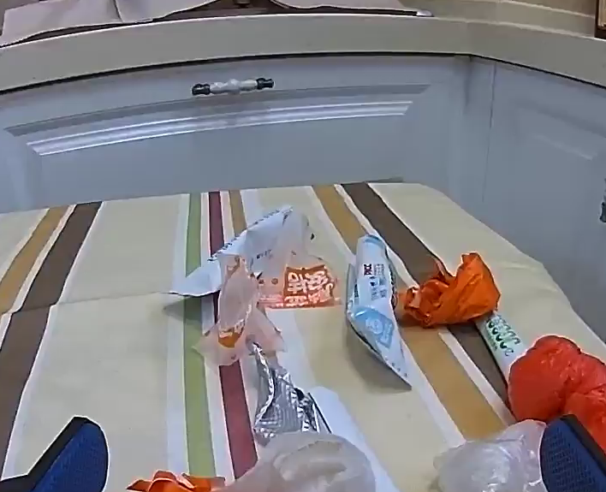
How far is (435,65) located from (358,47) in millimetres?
155

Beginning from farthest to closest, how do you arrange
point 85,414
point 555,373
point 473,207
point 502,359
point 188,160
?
1. point 473,207
2. point 188,160
3. point 502,359
4. point 85,414
5. point 555,373

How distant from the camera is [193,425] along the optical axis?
0.811 feet

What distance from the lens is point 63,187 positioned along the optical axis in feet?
2.394

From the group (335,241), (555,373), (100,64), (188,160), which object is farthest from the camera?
(188,160)

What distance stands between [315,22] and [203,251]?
46.4 cm

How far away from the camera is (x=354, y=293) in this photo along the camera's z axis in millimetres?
315

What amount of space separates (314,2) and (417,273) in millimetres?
614

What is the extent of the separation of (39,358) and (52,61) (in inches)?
19.97

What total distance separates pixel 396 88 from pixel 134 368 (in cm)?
69.0

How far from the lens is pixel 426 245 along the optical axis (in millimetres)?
430

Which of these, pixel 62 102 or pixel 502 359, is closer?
pixel 502 359

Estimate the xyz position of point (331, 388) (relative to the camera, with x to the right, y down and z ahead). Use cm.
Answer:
(1.5, 7.4, 27.0)

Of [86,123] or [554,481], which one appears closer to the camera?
[554,481]

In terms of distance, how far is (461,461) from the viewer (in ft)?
0.606

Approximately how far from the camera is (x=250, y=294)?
0.890 ft

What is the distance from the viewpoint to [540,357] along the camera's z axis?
0.746ft

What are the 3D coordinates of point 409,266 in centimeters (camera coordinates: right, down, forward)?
(8.0, 1.5, 39.4)

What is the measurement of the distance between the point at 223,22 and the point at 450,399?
0.617 meters

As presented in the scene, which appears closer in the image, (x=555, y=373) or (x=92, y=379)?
(x=555, y=373)

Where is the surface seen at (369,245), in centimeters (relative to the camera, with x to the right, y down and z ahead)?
(4.5, -0.1, 35.8)

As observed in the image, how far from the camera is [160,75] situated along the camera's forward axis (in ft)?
2.329

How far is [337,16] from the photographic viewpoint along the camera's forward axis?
73.9cm
